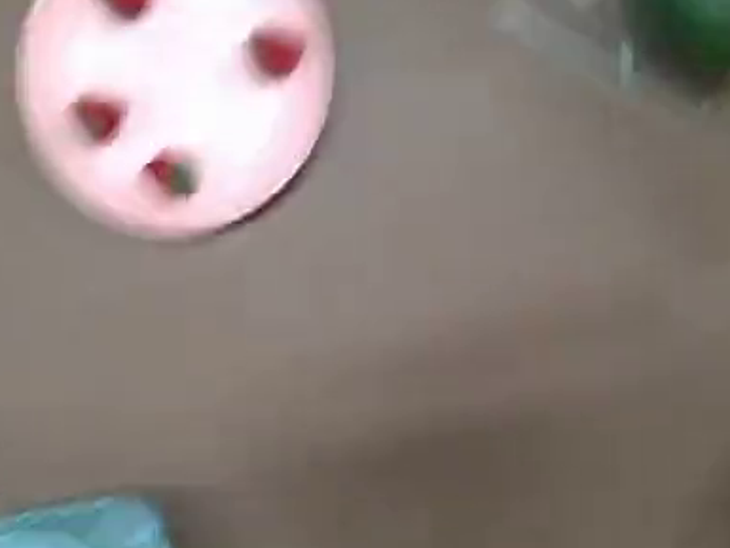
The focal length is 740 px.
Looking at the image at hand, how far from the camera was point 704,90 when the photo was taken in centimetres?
50.5

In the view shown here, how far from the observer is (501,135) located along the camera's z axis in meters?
0.507

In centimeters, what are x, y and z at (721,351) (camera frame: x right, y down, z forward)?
(25.0, 5.5, 51.8)

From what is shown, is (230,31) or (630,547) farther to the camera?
(630,547)

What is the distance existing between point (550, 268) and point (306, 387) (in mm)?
190

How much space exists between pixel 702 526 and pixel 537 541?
0.121 m

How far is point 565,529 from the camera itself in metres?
0.527

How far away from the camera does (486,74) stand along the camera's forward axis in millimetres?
505

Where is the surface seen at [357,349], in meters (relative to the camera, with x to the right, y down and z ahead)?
(-0.006, 0.054, 0.517)

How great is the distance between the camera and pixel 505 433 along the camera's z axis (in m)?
0.522

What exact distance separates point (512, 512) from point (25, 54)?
0.460 m

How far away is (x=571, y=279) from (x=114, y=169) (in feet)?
1.052

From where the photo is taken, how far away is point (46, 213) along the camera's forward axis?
51.1 cm

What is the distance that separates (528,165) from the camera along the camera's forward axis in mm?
509

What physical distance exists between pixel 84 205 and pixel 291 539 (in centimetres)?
28.2

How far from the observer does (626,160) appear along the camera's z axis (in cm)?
50.9

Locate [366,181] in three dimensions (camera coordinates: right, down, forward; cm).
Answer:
(0.1, -6.2, 51.0)

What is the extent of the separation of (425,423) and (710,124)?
0.915 ft

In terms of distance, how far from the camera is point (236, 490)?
0.525 metres
